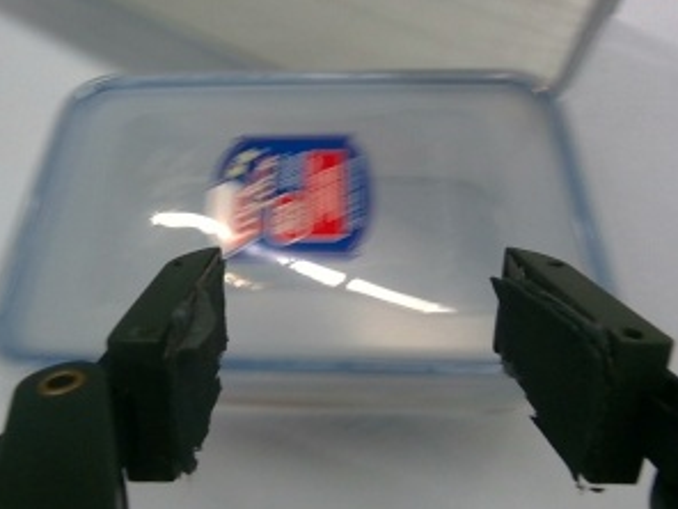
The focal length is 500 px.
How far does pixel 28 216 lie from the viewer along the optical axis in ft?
0.550

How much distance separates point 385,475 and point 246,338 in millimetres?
95

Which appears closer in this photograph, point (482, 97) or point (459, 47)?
point (482, 97)

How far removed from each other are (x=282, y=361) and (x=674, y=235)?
0.208m

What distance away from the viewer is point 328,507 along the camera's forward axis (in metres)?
0.193

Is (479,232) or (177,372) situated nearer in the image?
(177,372)

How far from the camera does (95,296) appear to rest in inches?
6.21

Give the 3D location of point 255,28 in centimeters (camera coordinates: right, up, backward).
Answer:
(-5.1, 13.8, -30.2)

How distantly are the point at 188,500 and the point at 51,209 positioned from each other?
0.123 meters

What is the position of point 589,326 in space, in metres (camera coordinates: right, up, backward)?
(0.037, -0.011, -0.076)

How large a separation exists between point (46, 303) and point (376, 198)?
0.114 m

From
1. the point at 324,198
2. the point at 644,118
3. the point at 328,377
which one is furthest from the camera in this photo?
the point at 644,118

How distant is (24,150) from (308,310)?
0.220 meters

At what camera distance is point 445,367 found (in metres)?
0.143

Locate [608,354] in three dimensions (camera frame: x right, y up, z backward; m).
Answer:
(0.038, -0.014, -0.072)

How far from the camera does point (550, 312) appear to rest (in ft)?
0.274

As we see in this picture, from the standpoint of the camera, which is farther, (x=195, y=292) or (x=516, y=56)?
(x=516, y=56)

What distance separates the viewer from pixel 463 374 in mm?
143

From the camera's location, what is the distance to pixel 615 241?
0.243m

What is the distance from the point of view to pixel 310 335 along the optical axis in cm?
14.7

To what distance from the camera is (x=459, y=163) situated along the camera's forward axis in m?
0.175

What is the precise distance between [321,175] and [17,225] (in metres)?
0.178

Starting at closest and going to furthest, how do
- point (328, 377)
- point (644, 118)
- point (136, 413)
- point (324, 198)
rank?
point (136, 413)
point (328, 377)
point (324, 198)
point (644, 118)
